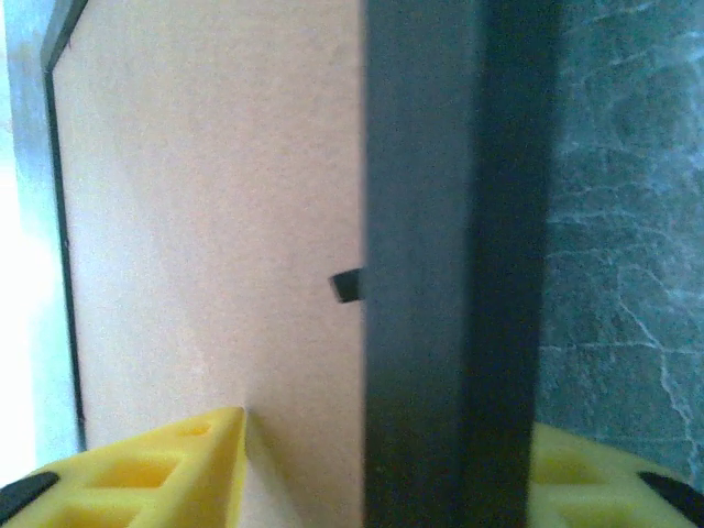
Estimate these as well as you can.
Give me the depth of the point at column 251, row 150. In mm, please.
Somewhere near 97 millimeters.
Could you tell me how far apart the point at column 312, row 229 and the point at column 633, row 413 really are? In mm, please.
roughly 69 millimeters
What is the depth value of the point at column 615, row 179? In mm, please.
I'd estimate 78 millimeters.
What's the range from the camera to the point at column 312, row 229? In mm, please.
82 millimeters, roughly.
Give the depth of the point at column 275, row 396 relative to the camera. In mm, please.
Estimated at 93 millimeters.
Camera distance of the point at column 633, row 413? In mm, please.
Estimated at 80 millimeters.
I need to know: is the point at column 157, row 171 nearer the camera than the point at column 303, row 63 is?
Nope
